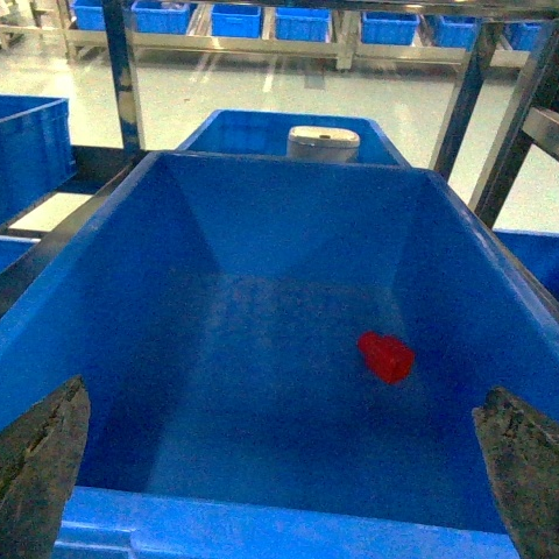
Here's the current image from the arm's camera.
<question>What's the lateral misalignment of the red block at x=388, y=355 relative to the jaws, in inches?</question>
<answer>5.5 in right</answer>
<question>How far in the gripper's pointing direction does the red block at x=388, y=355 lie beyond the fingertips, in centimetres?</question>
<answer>31.1 cm</answer>
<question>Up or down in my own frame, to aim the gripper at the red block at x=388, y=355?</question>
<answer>down</answer>
